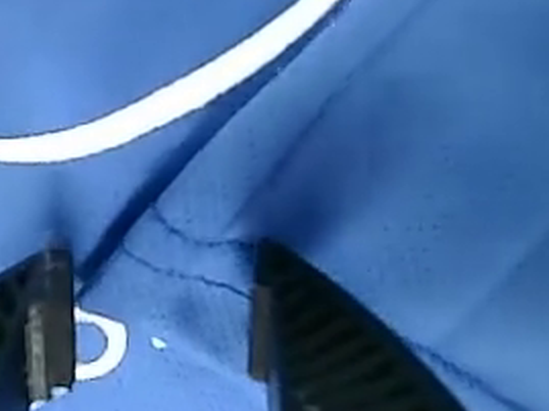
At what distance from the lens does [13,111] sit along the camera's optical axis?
0.114 meters

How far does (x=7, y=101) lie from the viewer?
0.371 ft

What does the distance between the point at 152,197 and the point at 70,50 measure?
0.024 metres

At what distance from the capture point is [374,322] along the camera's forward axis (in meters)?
0.113

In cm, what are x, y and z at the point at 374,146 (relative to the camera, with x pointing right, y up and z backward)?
(1.3, 0.8, -12.3)

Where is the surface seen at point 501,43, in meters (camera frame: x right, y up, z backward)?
(0.027, 0.020, -0.117)

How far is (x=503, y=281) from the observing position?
13.2 cm

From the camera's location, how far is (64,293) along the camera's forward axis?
118mm

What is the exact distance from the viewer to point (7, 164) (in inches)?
4.64

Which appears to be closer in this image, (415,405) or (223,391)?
(415,405)

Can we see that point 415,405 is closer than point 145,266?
Yes

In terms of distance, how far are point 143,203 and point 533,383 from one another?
0.060 metres

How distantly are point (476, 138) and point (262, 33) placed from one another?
0.099 ft

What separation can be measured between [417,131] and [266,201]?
21mm

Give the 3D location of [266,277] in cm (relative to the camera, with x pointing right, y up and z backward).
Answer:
(-0.1, -0.9, -12.0)

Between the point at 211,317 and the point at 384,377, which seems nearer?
the point at 384,377

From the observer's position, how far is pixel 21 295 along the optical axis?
0.115 metres

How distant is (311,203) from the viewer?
126 millimetres

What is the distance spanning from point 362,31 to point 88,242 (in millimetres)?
46

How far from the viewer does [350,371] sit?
0.340 feet

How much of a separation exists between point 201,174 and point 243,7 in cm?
2.3
